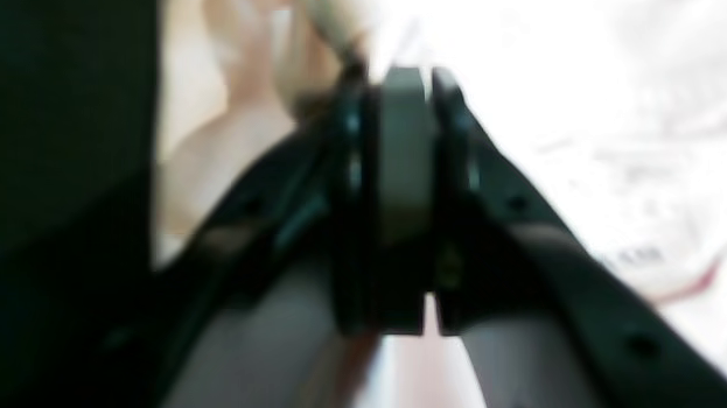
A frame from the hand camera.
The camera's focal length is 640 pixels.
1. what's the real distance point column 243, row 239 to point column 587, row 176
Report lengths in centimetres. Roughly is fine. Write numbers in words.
Ten centimetres.
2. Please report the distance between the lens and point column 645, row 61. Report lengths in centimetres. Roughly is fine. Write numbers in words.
Fifteen centimetres.
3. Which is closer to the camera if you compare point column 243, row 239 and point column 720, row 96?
Point column 243, row 239.
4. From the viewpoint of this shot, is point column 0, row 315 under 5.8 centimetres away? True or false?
False.
